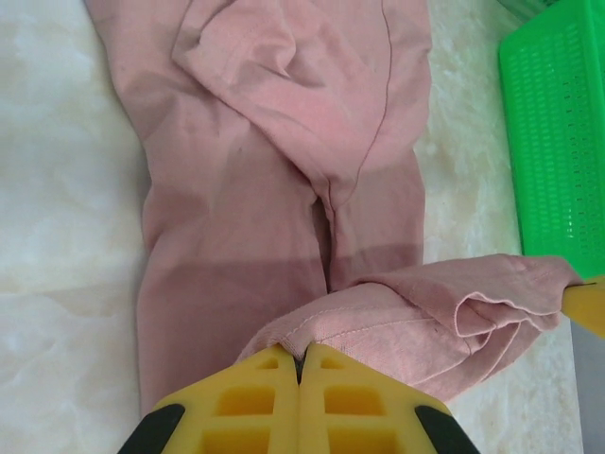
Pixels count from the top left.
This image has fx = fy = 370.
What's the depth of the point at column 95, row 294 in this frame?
159 mm
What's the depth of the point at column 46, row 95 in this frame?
153 mm
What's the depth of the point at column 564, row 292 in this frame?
209 mm
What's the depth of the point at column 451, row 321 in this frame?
122 mm
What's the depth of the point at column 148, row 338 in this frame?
163 mm
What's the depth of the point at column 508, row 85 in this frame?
442 mm
